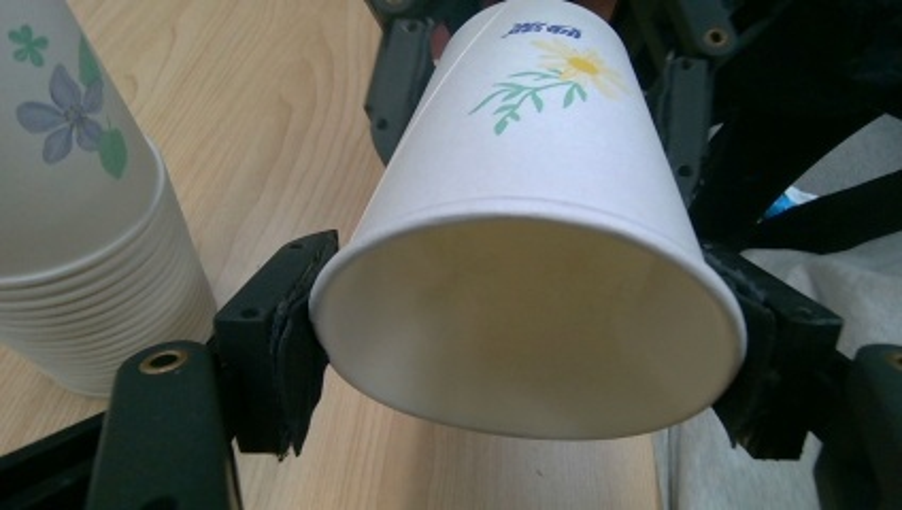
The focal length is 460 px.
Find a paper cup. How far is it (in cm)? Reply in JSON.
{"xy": [515, 183], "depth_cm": 6.0}
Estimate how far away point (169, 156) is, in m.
0.278
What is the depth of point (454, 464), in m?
0.213
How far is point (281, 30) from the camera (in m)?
0.374
